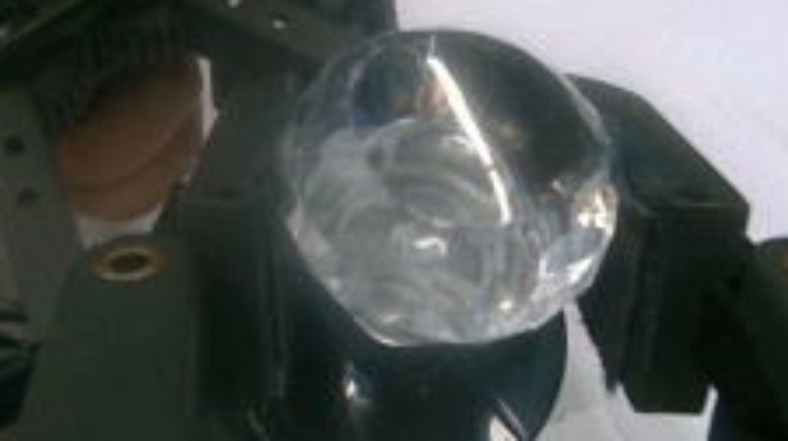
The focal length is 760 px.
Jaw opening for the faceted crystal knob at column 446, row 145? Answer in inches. 1.4in
